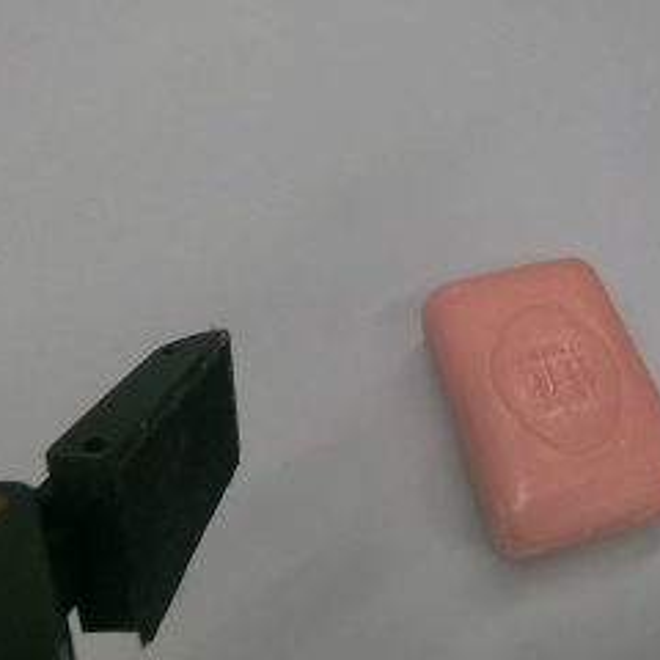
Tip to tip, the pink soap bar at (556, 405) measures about 7.4 cm.
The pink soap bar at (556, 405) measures 5.1 cm across.
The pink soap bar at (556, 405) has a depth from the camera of 15.2 cm.
